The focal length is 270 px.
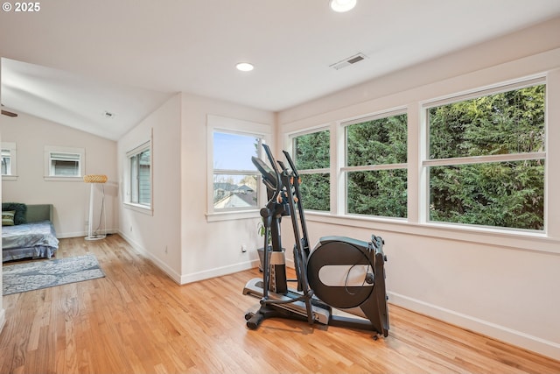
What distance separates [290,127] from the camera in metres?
4.02

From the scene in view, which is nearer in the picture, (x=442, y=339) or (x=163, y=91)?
(x=442, y=339)

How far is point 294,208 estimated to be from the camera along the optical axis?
241 cm

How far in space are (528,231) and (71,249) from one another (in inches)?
273

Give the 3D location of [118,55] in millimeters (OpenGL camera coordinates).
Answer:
(-1464, 1190, -2432)

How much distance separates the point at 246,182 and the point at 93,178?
4.35 m

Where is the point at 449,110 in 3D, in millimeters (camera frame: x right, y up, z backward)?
(1587, 714, -2514)

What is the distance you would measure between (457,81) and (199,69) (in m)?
2.41

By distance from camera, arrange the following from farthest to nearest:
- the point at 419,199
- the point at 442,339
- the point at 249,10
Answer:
the point at 419,199 > the point at 442,339 > the point at 249,10

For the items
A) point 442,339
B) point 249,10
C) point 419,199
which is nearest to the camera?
point 249,10

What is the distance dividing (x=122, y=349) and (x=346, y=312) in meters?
1.78

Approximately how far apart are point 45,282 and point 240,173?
9.44 ft

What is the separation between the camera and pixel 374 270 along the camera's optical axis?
215cm

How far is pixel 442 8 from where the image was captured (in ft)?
5.78

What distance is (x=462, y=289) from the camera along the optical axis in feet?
7.57

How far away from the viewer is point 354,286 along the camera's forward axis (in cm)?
222

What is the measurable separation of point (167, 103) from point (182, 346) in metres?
3.01

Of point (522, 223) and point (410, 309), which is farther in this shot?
point (410, 309)

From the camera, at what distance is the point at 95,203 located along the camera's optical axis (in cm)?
683

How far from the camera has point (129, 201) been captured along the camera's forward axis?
6.07 metres

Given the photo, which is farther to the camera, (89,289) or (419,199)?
(89,289)

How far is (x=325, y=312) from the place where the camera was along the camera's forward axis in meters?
2.34

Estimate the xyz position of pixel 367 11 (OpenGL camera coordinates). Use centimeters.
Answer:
(59, 117, -180)
